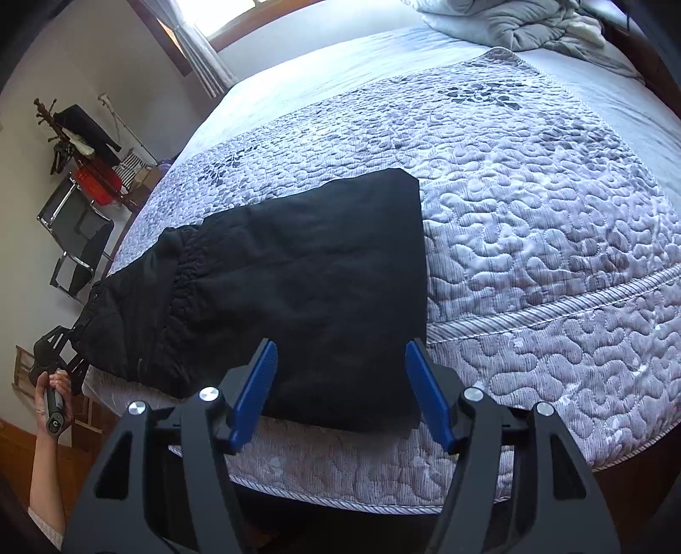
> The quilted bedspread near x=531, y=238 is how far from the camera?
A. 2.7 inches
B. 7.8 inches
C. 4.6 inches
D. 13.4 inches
B. 7.8 inches
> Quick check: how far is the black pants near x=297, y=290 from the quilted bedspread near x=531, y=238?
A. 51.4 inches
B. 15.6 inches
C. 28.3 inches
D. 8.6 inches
D. 8.6 inches
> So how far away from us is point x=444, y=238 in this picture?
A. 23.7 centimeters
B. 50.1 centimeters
A. 23.7 centimeters
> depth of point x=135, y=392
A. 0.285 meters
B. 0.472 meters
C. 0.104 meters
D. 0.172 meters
A. 0.285 meters
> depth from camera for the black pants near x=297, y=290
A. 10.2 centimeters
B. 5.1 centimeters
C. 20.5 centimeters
C. 20.5 centimeters
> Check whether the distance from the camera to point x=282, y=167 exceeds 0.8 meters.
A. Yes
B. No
B. No
